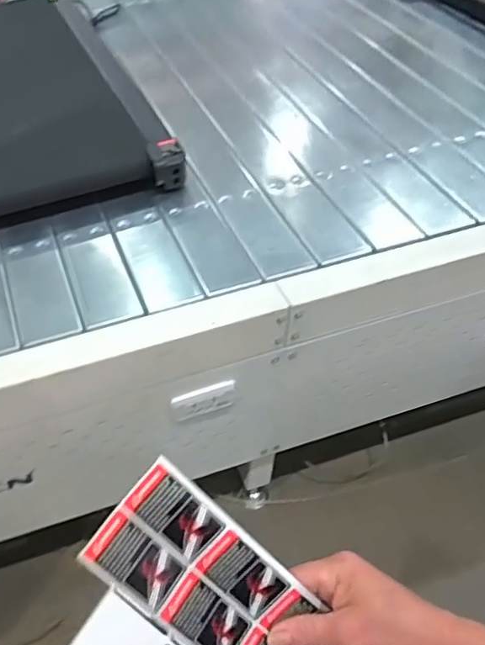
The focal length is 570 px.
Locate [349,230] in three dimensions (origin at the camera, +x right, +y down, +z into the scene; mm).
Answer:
(184, -160, 1076)

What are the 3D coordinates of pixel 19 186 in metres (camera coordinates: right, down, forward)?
(-0.441, -0.268, 1.101)

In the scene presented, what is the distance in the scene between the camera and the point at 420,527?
72.92 inches

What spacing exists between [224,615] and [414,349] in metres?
0.967

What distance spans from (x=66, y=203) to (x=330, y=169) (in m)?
0.547

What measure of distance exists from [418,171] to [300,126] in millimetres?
327

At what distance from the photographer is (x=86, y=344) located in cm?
88.0

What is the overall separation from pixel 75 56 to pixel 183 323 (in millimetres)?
916

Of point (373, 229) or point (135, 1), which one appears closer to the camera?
point (373, 229)

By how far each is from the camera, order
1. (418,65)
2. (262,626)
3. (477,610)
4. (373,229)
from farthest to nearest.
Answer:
(477,610)
(418,65)
(373,229)
(262,626)

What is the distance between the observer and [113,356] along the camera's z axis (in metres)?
0.878

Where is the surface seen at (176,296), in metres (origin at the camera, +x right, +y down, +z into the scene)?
(-0.112, -0.041, 0.940)

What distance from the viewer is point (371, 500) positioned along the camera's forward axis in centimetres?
166.1

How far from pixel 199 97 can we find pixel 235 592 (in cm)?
130.8

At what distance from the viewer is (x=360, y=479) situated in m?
1.602

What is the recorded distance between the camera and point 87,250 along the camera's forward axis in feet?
3.360

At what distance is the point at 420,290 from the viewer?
117.9 centimetres

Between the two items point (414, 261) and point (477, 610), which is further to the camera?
point (477, 610)

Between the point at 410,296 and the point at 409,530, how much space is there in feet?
3.219

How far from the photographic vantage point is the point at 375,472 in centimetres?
160.5

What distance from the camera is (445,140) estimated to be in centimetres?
127.7

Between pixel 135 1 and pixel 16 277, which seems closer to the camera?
pixel 16 277

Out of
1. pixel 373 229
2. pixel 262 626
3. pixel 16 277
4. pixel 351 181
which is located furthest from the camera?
pixel 351 181
